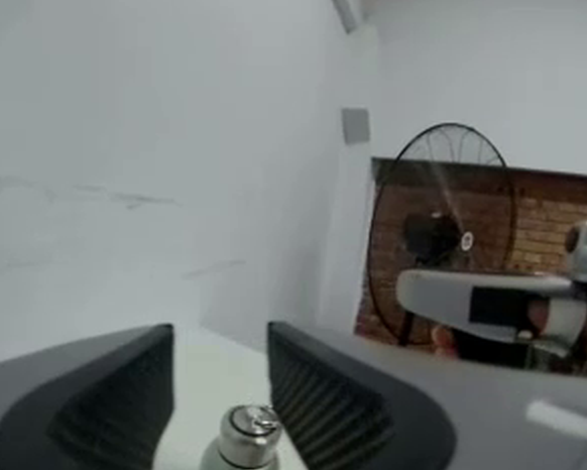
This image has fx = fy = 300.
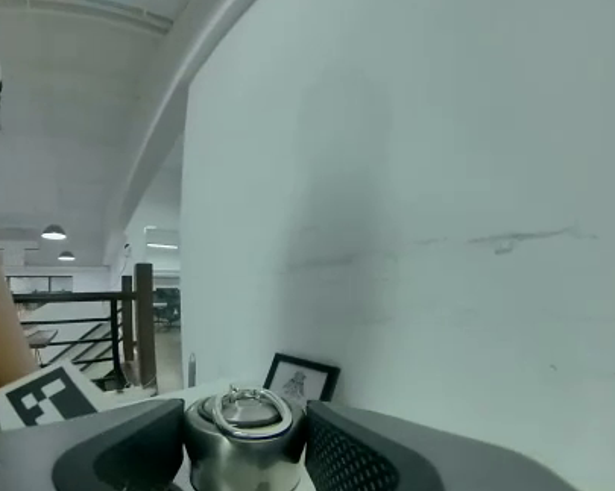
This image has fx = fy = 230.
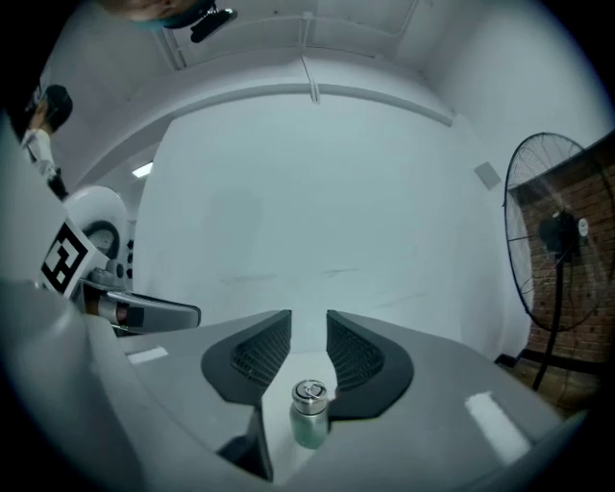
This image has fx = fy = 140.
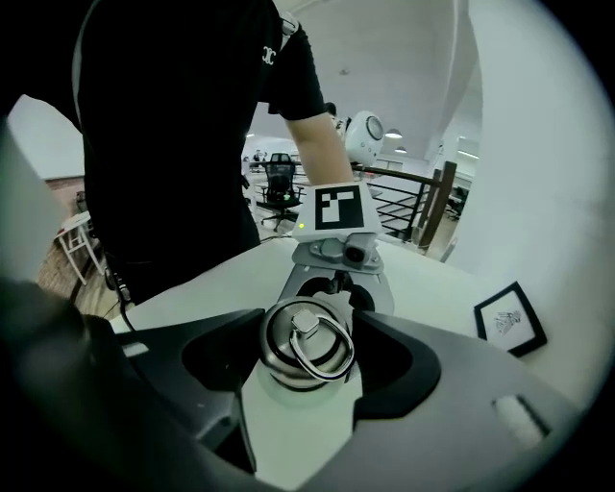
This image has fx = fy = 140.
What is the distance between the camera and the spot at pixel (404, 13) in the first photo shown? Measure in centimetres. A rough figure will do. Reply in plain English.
The spot at pixel (404, 13) in the first photo shown appears at a camera distance of 148 cm.
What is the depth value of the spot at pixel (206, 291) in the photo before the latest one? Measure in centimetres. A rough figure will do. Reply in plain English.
The z-distance from the camera to the spot at pixel (206, 291) in the photo before the latest one is 47 cm.
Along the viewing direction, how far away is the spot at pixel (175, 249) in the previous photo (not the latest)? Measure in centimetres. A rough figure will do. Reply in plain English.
The spot at pixel (175, 249) in the previous photo (not the latest) sits 49 cm from the camera.
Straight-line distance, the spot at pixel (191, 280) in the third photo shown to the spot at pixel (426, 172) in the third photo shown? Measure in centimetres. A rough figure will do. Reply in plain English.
The vector from the spot at pixel (191, 280) in the third photo shown to the spot at pixel (426, 172) in the third photo shown has a length of 121 cm.
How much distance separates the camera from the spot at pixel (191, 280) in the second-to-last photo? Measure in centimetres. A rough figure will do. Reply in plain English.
From where the picture was taken, the spot at pixel (191, 280) in the second-to-last photo is about 47 cm away.
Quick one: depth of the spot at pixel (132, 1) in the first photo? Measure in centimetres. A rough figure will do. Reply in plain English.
The z-distance from the camera to the spot at pixel (132, 1) in the first photo is 33 cm.
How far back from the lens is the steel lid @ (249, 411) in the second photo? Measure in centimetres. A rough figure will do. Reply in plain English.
In camera coordinates, the steel lid @ (249, 411) in the second photo has a depth of 7 cm.
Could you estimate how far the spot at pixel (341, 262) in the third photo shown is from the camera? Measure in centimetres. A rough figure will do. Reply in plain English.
The estimated depth of the spot at pixel (341, 262) in the third photo shown from the camera is 50 cm.
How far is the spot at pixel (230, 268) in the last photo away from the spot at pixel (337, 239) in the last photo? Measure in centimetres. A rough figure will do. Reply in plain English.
The real-world distance between the spot at pixel (230, 268) in the last photo and the spot at pixel (337, 239) in the last photo is approximately 26 cm.
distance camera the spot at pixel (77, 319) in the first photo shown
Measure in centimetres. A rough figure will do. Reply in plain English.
Looking through the camera, the spot at pixel (77, 319) in the first photo shown is about 38 cm away.
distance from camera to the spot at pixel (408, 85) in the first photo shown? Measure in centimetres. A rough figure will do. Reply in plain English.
From where the picture was taken, the spot at pixel (408, 85) in the first photo shown is about 151 cm away.
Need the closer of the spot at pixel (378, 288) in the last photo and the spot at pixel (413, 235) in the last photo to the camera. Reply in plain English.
Checking the spot at pixel (378, 288) in the last photo against the spot at pixel (413, 235) in the last photo, the one with less depth is the spot at pixel (378, 288) in the last photo.
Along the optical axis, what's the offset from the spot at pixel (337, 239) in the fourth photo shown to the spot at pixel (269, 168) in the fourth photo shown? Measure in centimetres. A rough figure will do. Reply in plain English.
Taking the spot at pixel (337, 239) in the fourth photo shown as the reference, the spot at pixel (269, 168) in the fourth photo shown is farther away by 200 cm.
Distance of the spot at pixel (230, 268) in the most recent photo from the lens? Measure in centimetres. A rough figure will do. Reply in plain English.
The z-distance from the camera to the spot at pixel (230, 268) in the most recent photo is 30 cm.
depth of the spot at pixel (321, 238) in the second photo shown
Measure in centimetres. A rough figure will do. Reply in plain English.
The estimated depth of the spot at pixel (321, 238) in the second photo shown from the camera is 41 cm.
